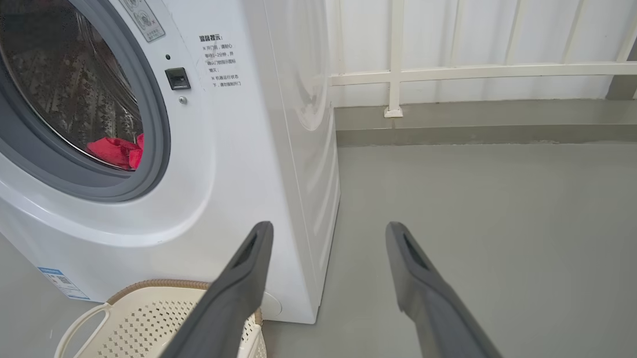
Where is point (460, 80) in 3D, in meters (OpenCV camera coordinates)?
(0.574, -0.398, 1.139)

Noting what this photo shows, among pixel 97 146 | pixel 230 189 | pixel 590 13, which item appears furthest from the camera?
pixel 590 13

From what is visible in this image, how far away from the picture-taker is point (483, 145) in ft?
3.268

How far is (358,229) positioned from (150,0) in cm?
62.2

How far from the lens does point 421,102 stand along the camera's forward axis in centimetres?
121.6

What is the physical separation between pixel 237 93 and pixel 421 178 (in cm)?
72.9

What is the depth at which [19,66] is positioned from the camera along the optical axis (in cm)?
44.0

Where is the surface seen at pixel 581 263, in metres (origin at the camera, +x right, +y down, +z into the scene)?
(0.552, 0.178, 0.568)

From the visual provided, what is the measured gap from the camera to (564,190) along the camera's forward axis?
755 mm

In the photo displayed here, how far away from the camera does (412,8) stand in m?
0.984

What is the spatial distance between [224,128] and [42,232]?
0.460 meters

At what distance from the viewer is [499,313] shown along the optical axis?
510mm

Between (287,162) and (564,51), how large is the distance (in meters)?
1.179

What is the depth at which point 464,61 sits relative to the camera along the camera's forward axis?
1.054 m

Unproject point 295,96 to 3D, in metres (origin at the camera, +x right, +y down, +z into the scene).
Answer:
(-0.032, -0.111, 0.383)

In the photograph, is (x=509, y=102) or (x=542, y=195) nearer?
(x=542, y=195)

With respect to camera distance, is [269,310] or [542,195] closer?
[269,310]

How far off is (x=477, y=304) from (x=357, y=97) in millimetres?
890

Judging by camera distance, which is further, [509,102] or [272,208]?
[509,102]

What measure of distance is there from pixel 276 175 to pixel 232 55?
0.136 metres

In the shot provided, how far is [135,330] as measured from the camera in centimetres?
51.0

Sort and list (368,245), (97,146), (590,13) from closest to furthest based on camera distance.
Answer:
(97,146)
(368,245)
(590,13)

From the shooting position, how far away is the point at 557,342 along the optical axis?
452 mm
